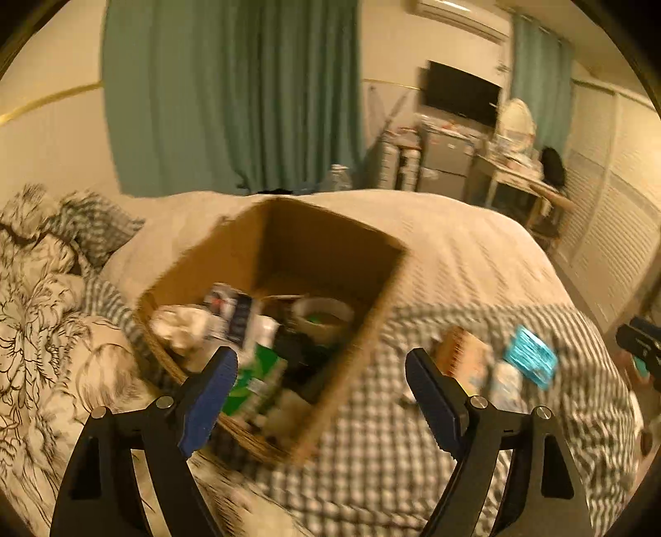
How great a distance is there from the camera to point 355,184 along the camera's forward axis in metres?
2.143

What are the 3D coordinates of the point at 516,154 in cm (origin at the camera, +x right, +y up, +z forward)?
(176.4, 114.9, 157.6)

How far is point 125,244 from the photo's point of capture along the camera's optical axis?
47.4cm

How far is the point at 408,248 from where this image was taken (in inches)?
11.66

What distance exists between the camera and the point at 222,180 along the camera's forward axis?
5.144 ft

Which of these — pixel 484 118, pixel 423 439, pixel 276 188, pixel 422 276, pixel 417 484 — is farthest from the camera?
pixel 276 188

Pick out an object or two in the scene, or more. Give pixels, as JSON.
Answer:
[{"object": "rumpled floral duvet", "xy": [37, 314]}, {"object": "brown cardboard box", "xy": [372, 298]}]

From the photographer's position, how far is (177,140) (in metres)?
0.994

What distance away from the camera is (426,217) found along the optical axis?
49.7 cm

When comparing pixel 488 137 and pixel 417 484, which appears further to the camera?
pixel 488 137

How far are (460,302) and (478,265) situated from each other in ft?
0.378

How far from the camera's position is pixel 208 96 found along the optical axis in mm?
1102

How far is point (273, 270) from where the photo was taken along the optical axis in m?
0.441

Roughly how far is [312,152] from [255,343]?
2187mm

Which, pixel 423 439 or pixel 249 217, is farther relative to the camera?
pixel 249 217

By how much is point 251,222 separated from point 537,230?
6.457 ft

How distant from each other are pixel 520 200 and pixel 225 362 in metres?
2.481

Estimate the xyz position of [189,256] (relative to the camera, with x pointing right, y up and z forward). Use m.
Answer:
(-0.160, 0.030, 0.276)
